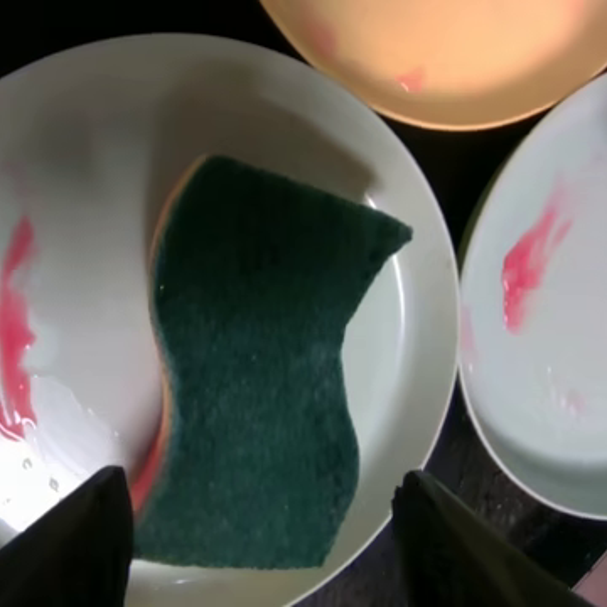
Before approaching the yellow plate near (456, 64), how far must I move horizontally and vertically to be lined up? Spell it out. sixty-seven millimetres to the right and sixty-four millimetres up
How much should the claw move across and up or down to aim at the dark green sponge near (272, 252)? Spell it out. three millimetres to the right and nineteen millimetres up
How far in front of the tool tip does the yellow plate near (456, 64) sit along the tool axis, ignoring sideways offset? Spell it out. one hundred thirty-five millimetres
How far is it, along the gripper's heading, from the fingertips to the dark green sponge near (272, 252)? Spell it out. seventy millimetres
